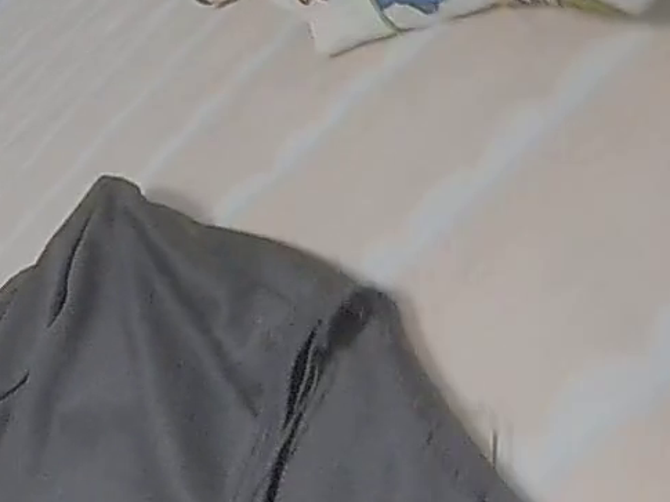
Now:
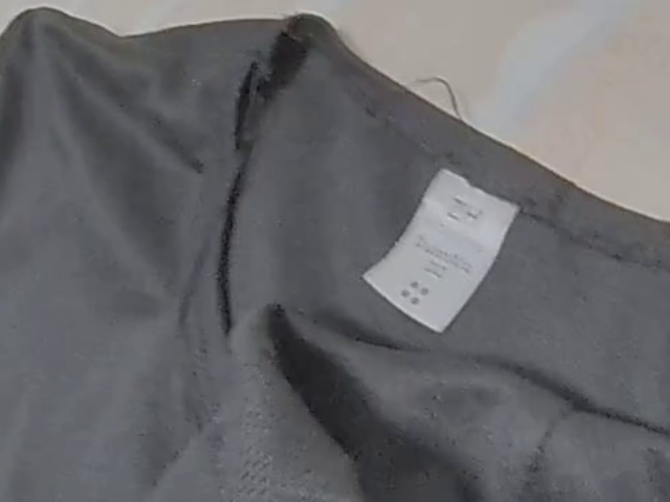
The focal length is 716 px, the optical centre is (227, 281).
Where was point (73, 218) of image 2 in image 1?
[138, 424]
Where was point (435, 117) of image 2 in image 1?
[475, 453]
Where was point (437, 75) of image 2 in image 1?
[491, 391]
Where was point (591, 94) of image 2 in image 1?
[633, 472]
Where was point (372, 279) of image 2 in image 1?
out of view
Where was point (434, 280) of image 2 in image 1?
out of view
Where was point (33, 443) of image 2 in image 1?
out of view
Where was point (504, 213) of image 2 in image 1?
out of view
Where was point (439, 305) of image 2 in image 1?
out of view
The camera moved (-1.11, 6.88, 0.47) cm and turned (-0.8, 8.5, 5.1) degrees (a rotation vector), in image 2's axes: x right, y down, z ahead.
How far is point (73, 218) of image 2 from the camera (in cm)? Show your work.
Same point in image 1: (138, 424)
Lens distortion: small
Corrected for the turn = (138, 424) rotated by (0.8, -8.5, -5.1) degrees = (41, 430)
Parallax in y = 430 - 218 = 212 px
Pixels from centre = 430 - 281 = 149 px
Depth = (focal length * move down - pixels from centre * move ahead) / parallax = (716 * 6.88 - 149 * 0.47) / 212 = (4926.08 - 70.03) / 212 = 4856.05 / 212 = 22.9 cm
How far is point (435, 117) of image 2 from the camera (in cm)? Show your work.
Same point in image 1: (475, 453)
Lens distortion: too large to triangulate
Depth: about 15.6 cm
